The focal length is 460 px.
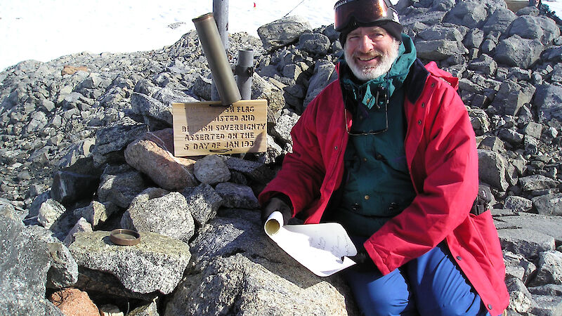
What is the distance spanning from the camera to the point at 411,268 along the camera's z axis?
3.30 meters

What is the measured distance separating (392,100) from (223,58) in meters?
1.56

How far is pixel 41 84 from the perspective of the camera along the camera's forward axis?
39.0 ft

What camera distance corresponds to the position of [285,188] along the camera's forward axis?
12.0 feet

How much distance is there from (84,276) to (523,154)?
5.66m

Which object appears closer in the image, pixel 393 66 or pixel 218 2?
pixel 393 66

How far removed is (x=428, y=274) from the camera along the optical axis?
320cm

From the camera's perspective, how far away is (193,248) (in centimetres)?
367

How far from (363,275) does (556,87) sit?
543 centimetres

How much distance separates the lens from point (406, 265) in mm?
3383

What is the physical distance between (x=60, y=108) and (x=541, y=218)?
393 inches

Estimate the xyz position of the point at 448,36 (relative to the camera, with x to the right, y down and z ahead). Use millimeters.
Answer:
(2911, -2118, 7965)

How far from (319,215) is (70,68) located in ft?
40.3

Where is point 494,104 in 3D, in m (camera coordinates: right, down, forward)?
(3.19, -0.80, 6.86)

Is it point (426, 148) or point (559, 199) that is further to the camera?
point (559, 199)

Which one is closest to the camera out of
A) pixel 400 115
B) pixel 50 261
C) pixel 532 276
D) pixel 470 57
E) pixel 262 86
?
pixel 50 261

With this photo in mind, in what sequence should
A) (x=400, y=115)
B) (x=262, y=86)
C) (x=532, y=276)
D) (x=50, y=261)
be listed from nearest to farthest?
(x=50, y=261)
(x=400, y=115)
(x=532, y=276)
(x=262, y=86)

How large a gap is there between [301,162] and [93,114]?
24.0 feet

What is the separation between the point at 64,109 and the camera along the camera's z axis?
10.5 m

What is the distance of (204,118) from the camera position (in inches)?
173

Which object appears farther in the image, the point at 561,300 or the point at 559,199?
the point at 559,199

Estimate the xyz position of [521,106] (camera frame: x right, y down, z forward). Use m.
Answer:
(3.56, -0.76, 6.78)

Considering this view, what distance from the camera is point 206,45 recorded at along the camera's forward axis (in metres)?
3.99
